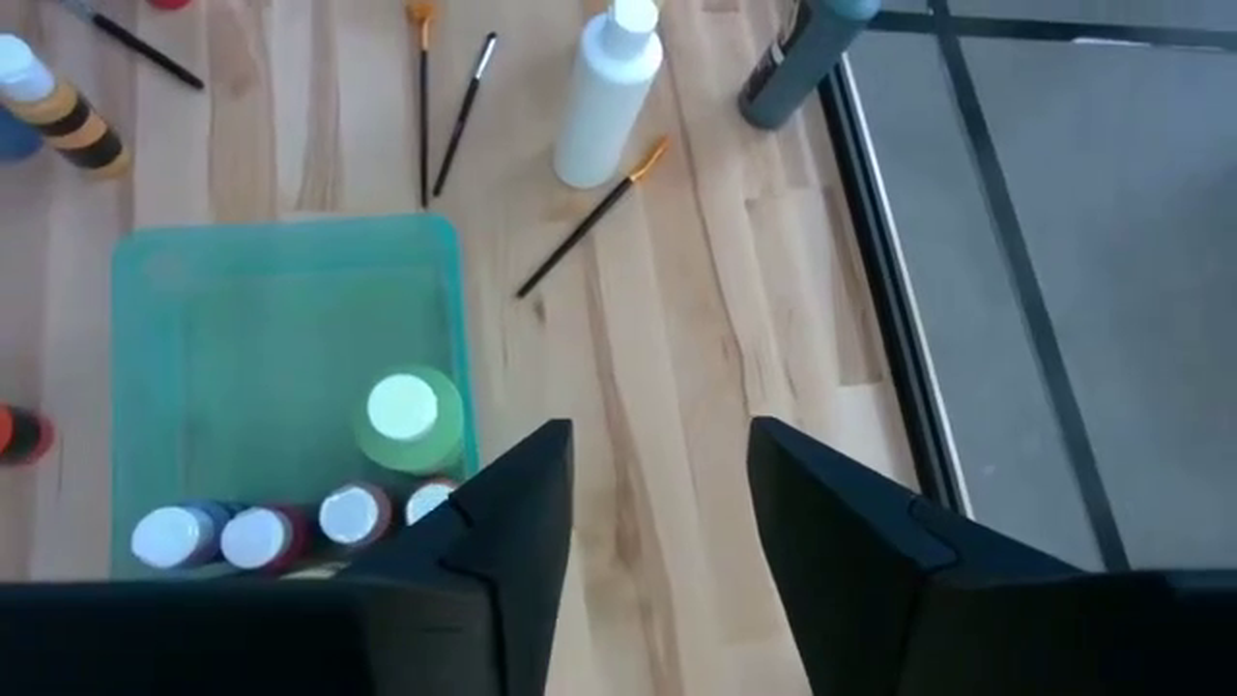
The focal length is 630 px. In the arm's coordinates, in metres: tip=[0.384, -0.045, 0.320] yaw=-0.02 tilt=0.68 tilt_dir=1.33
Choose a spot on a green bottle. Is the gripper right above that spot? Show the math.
Green bottle: pixel (410, 414)
Spot straight below the gripper: (545, 516)
Offset right in the image: about -0.068 m
Offset up in the image: about 0.035 m
Image right, in the arm's axes = (cos(yaw), sin(yaw)) = (cos(-0.02), sin(-0.02)) = (1.000, -0.020)
Image up, in the arm's axes = (-sin(yaw), cos(yaw)) = (0.020, 1.000)
Move = offset right * image right + offset up * image up = -0.068 * (1.000, -0.020) + 0.035 * (0.020, 1.000) = (-0.067, 0.036) m
New position = tip + move = (0.384, -0.045) + (-0.067, 0.036) = (0.317, -0.009) m
Length of the move = sqrt((-0.067)^2 + 0.036^2) = 0.076 m
Lined up (within 0.02 m)? 0.076 >= 0.02, so no
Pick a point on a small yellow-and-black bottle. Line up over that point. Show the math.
Small yellow-and-black bottle: pixel (41, 97)
Spot straight below the gripper: (545, 516)
Offset right in the image: about -0.288 m
Offset up in the image: about 0.214 m
Image right, in the arm's axes = (cos(yaw), sin(yaw)) = (cos(-0.02), sin(-0.02)) = (1.000, -0.020)
Image up, in the arm's axes = (-sin(yaw), cos(yaw)) = (0.020, 1.000)
Move = offset right * image right + offset up * image up = -0.288 * (1.000, -0.020) + 0.214 * (0.020, 1.000) = (-0.284, 0.220) m
New position = tip + move = (0.384, -0.045) + (-0.284, 0.220) = (0.100, 0.175) m
Length of the move = sqrt((-0.284)^2 + 0.220^2) = 0.359 m
Lined up already (within 0.02 m)? 0.359 >= 0.02, so no
